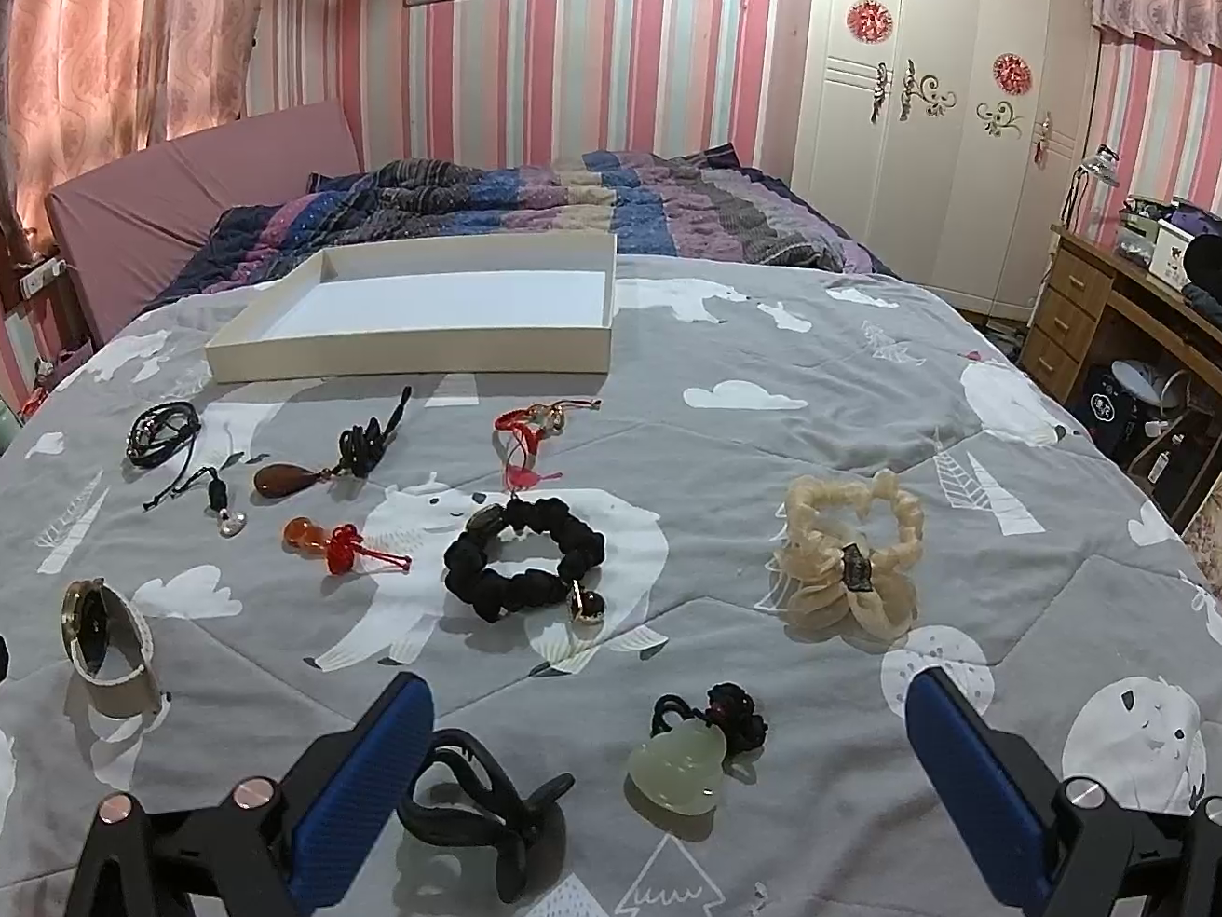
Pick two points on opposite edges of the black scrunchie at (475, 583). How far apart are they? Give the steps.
Real size: about 7.0 cm
Opposite edges: (444, 559), (604, 559)
Apparent size = 604 - 444 = 160 px
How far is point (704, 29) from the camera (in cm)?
213.9
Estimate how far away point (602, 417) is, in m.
0.342
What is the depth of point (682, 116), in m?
2.467
